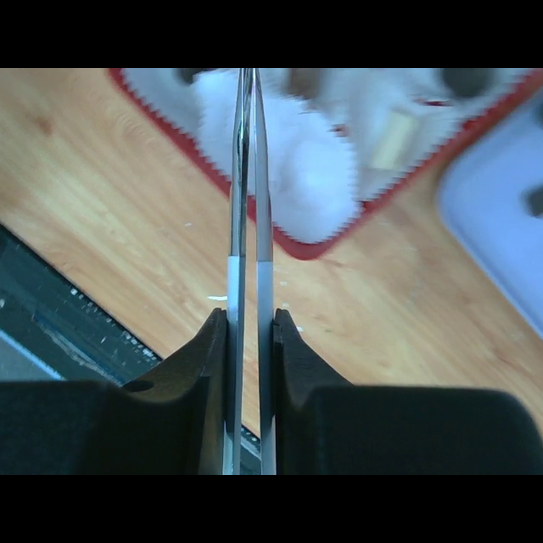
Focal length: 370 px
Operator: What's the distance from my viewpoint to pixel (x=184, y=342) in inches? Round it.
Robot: It's 14in away.
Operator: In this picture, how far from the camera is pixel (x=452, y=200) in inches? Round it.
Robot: 10in from the camera.
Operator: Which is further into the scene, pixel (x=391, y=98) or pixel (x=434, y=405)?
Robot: It's pixel (x=391, y=98).
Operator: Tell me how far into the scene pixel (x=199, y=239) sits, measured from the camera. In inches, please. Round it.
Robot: Pixel (x=199, y=239) sits about 12in away.
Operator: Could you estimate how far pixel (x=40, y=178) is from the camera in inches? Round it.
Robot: Estimated at 13in.
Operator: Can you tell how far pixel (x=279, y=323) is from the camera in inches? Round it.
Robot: Approximately 5in.
